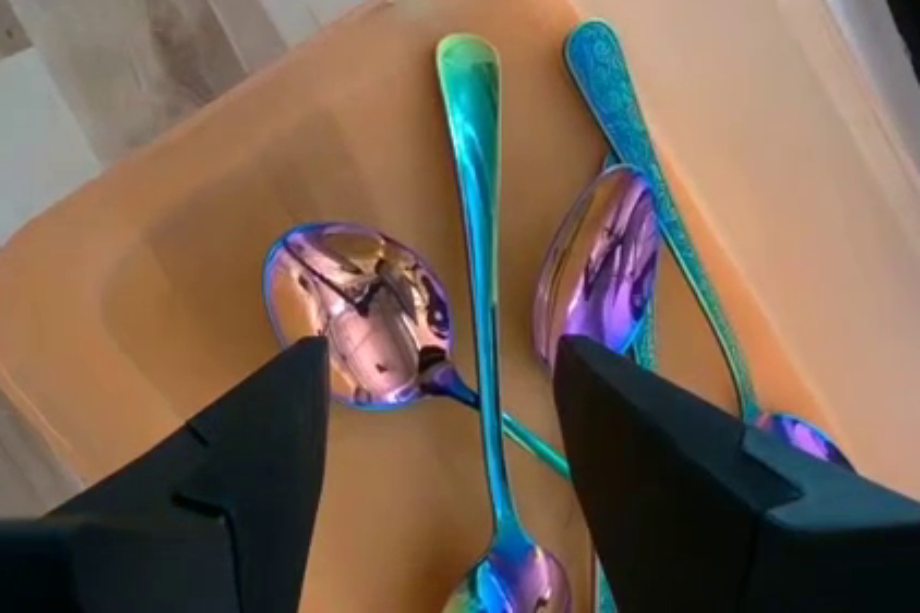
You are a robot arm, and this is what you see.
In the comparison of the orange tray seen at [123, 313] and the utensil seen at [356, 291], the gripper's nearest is the utensil.
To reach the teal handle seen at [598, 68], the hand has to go right.
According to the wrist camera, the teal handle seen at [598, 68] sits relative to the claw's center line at three centimetres up.
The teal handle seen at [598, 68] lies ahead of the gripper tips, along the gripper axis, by thirteen centimetres.
